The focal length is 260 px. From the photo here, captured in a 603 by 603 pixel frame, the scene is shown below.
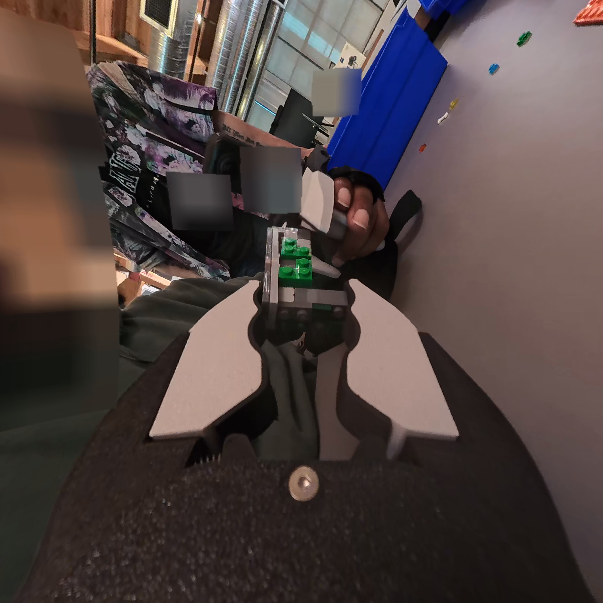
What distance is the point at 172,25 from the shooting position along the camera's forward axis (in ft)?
8.574

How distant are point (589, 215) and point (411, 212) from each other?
0.167m

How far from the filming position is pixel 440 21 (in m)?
0.541

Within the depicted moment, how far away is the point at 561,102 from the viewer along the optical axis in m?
0.172

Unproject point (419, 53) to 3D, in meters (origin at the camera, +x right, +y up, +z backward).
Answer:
(0.179, 0.378, -0.395)

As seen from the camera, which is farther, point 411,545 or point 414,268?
point 414,268

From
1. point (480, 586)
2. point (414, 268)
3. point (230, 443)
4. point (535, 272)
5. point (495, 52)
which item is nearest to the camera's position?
point (480, 586)

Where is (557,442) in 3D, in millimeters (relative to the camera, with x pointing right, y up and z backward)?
(99, -55, -100)

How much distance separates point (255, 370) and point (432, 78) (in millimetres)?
543

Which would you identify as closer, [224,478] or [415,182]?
[224,478]

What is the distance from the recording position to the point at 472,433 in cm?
6.1

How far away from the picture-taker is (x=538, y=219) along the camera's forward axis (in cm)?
14.9

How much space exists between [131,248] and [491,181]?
3.658ft

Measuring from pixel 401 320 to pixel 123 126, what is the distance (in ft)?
3.248

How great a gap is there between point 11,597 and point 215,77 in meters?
6.262

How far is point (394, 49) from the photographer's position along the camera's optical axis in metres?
0.382

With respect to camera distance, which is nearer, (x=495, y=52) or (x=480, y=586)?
(x=480, y=586)

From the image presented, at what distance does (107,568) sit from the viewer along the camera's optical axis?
4.0 centimetres

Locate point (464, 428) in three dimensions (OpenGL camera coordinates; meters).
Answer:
(0.039, -0.031, -0.062)

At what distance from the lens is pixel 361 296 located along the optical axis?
0.367 ft

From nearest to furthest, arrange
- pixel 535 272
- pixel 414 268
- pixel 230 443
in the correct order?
pixel 230 443 < pixel 535 272 < pixel 414 268

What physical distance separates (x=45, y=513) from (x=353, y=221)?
0.309 meters

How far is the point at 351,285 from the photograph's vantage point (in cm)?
11.9
